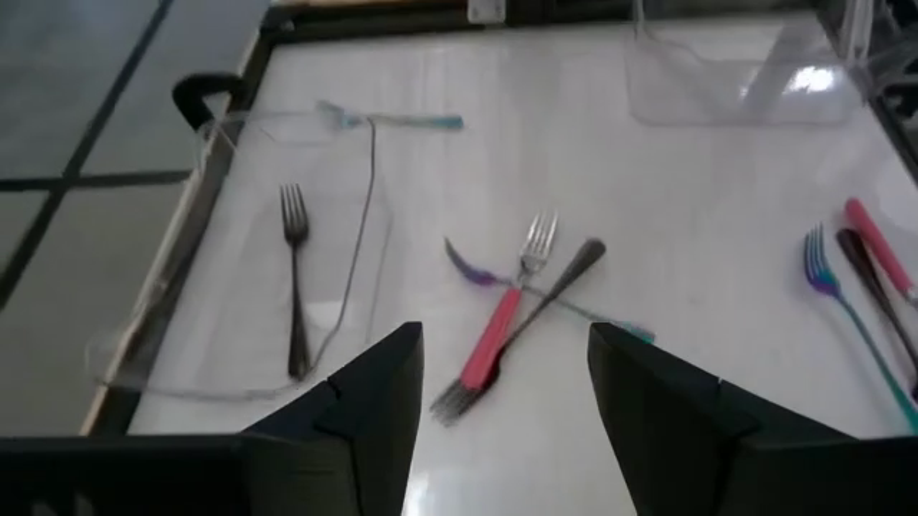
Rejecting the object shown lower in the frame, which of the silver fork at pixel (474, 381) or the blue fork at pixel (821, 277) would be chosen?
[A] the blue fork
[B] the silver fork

[A]

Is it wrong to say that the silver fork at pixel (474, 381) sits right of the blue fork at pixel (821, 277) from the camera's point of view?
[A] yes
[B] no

[A]

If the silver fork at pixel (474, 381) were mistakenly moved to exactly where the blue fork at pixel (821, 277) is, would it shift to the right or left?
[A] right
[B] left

[A]

